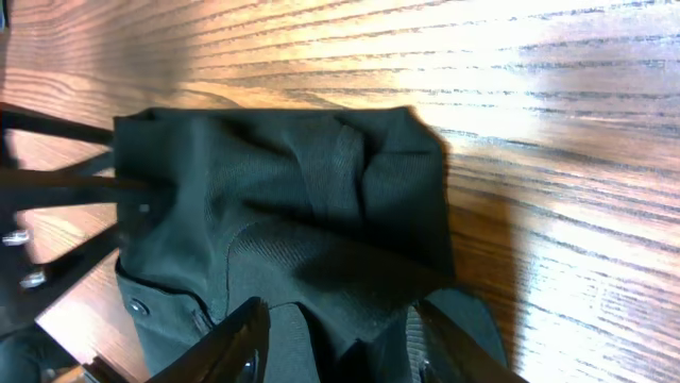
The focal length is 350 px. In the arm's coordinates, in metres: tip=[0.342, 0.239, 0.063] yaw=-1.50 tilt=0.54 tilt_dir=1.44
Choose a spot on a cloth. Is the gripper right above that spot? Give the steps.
Cloth: at (332, 180)
Where the gripper would land: (407, 237)
Offset right in the picture ≈ -0.034 m
Offset up in the picture ≈ 0.020 m
Picture right, in the arm's axes = (cos(yaw), sin(yaw)) = (cos(-1.50), sin(-1.50)) = (0.071, -0.997)
Picture up, in the arm's axes = (-sin(yaw), cos(yaw)) = (0.997, 0.071)
Move = offset right × picture right + offset up × picture up = -0.034 × (0.071, -0.997) + 0.020 × (0.997, 0.071) = (0.018, 0.035) m
New position = tip + move = (0.342, 0.239) + (0.018, 0.035) = (0.360, 0.274) m
Distance to move = √(0.018² + 0.035²) = 0.039 m
Lined up (within 0.02 m)? 0.039 ≥ 0.02, so no
